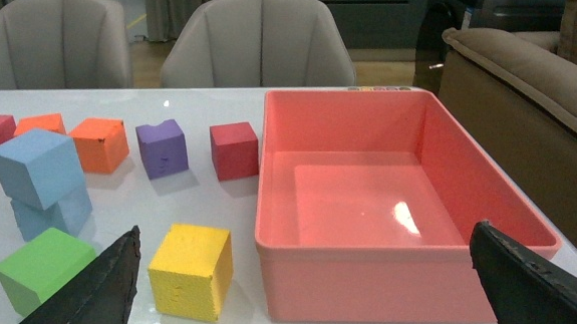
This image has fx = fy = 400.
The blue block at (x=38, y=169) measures 8.5 centimeters across.
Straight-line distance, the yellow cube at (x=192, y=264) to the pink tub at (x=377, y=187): 30.6 centimeters.
